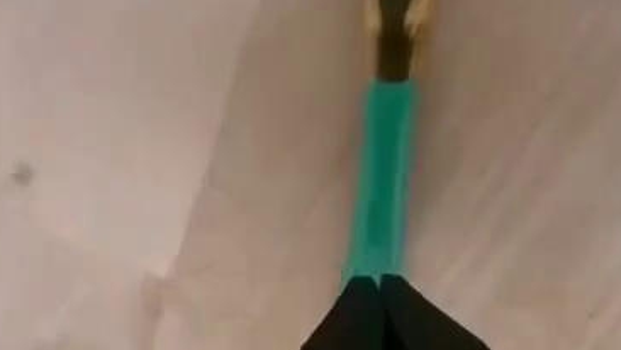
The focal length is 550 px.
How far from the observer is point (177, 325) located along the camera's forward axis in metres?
0.140

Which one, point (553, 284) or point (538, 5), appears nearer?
point (538, 5)

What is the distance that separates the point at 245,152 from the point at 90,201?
0.125 ft

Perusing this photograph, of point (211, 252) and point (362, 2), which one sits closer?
point (362, 2)

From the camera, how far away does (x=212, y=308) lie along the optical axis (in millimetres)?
137

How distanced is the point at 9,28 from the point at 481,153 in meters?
0.094

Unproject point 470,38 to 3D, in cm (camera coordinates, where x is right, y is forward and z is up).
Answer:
(2.9, 10.0, 2.5)

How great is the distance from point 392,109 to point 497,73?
2.0cm

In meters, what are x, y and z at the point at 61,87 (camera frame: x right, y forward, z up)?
(-0.049, 0.112, 0.017)

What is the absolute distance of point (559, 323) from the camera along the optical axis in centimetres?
13.0

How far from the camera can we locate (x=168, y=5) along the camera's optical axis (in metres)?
0.102

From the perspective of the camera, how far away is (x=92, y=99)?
0.112 m

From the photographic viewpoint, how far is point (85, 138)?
4.60 inches

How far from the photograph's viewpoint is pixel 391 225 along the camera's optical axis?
0.118 metres

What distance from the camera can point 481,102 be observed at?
105 mm

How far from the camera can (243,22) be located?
0.336 ft

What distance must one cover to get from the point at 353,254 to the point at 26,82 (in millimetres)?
76

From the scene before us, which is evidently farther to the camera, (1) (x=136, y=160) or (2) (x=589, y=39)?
(1) (x=136, y=160)

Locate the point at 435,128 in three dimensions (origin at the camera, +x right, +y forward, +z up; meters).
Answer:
(0.025, 0.109, 0.009)

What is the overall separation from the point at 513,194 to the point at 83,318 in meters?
0.110
